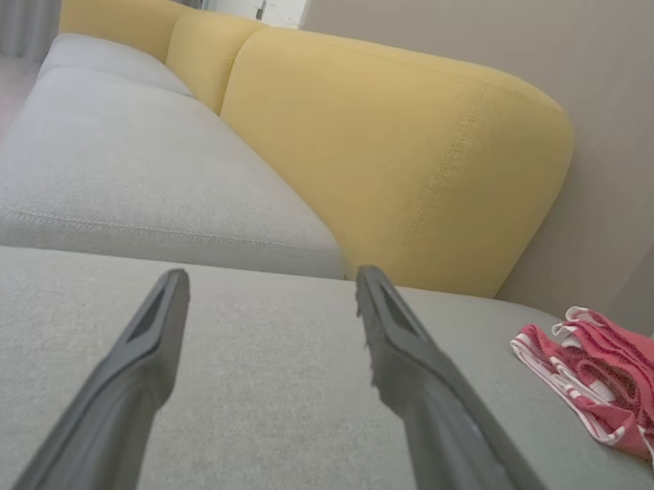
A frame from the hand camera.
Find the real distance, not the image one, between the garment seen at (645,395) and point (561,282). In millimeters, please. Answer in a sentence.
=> From the garment seen at (645,395) to point (561,282) it is 464 millimeters.
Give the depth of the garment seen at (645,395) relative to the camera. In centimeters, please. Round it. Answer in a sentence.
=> The camera is separated from the garment seen at (645,395) by 40 centimeters.
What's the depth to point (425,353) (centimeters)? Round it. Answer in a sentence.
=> Point (425,353) has a depth from the camera of 8 centimeters.
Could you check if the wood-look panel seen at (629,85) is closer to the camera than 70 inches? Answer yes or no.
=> yes
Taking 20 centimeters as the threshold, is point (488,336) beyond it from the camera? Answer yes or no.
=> yes
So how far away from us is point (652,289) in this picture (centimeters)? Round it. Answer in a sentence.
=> Point (652,289) appears at a camera distance of 80 centimeters.
